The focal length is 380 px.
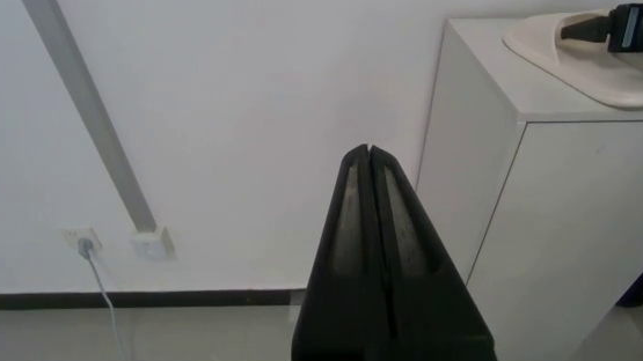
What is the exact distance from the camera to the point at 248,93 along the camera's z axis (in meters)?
0.608

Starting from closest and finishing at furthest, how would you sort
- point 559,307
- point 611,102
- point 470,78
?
point 611,102
point 470,78
point 559,307

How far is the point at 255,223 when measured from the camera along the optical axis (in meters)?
0.810

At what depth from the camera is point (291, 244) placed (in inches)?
33.79

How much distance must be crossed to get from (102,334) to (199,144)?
2.064 feet

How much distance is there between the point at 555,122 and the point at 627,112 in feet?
0.209

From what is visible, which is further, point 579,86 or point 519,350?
point 519,350

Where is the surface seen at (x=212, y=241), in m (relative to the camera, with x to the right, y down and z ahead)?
(-0.237, 0.133, 0.846)

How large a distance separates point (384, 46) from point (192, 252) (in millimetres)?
614

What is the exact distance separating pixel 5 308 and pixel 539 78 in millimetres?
1290

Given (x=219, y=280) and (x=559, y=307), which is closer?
(x=559, y=307)

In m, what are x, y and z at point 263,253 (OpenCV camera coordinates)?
(-0.131, 0.168, 0.880)

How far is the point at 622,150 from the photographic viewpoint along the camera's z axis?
13.17 inches

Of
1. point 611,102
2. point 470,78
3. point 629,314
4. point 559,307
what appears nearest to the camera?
point 611,102

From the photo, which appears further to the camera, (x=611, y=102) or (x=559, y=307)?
(x=559, y=307)

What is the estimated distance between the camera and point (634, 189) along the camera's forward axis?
14.56 inches

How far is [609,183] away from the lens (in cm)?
36.1

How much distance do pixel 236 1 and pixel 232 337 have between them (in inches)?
30.38

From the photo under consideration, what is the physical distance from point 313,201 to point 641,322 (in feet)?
2.444

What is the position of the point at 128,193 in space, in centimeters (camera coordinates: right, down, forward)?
(-36.3, 2.5, 73.1)

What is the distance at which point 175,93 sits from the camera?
609 mm

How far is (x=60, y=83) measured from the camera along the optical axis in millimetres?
597

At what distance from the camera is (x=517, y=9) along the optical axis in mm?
520
